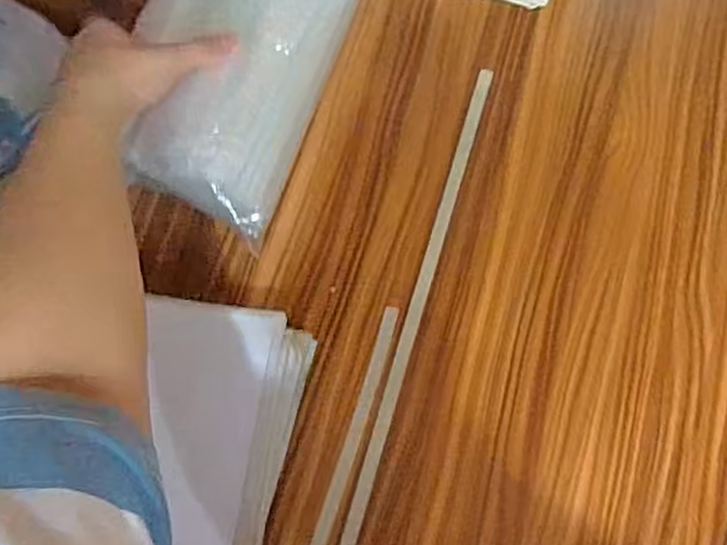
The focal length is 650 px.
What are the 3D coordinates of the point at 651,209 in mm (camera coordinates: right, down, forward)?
(276, -59, 607)

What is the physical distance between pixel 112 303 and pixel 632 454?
43.5 cm

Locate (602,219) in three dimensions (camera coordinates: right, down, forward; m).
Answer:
(0.227, -0.049, 0.605)

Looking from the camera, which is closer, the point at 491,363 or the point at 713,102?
the point at 491,363

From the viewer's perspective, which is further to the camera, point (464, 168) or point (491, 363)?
point (464, 168)

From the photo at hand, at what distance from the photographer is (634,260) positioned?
0.591m

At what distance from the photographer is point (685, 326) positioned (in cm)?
57.0

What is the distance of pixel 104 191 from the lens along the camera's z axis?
0.387 meters

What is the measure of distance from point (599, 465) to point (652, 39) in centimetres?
43.0

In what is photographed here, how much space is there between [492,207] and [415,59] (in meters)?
0.173

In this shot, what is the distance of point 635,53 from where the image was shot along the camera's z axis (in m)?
0.657

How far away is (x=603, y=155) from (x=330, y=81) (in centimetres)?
27.6

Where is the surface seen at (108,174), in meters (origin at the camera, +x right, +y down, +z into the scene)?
(-0.146, -0.055, 0.398)

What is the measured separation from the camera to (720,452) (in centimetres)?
53.4

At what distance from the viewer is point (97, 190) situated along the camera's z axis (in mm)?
380

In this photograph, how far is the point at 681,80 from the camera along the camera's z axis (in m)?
0.645

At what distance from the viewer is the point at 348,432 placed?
1.829ft

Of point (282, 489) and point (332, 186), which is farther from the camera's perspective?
point (332, 186)

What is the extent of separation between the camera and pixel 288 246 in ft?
2.005

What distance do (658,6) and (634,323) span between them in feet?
1.103

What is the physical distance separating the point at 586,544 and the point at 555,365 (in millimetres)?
153
